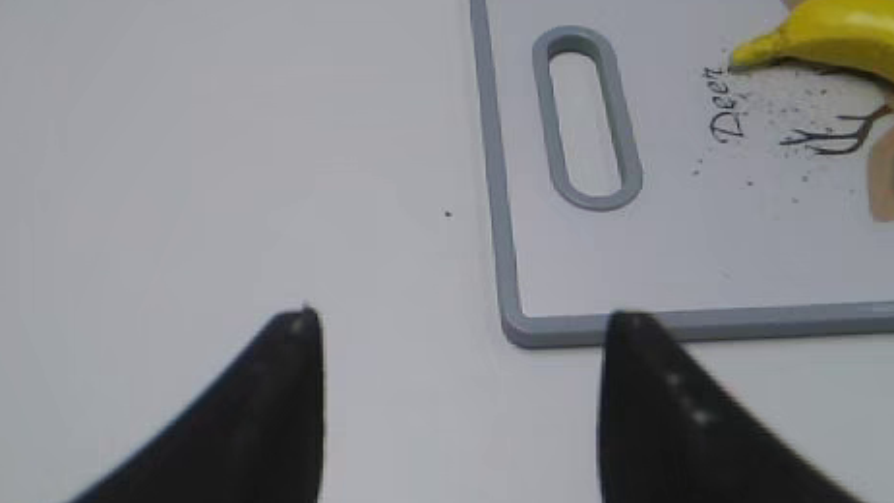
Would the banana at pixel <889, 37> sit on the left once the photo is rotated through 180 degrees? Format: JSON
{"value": "yes"}
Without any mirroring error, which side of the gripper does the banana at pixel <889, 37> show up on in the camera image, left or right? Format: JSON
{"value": "right"}
